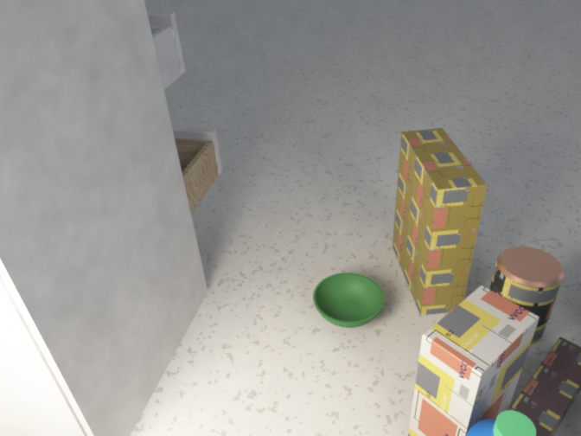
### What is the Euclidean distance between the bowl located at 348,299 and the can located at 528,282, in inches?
9.5 inches

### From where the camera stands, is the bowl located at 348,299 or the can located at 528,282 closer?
the can

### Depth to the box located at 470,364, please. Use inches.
16.6 inches

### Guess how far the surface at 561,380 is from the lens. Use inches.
21.8 inches

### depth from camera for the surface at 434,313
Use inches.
27.3 inches

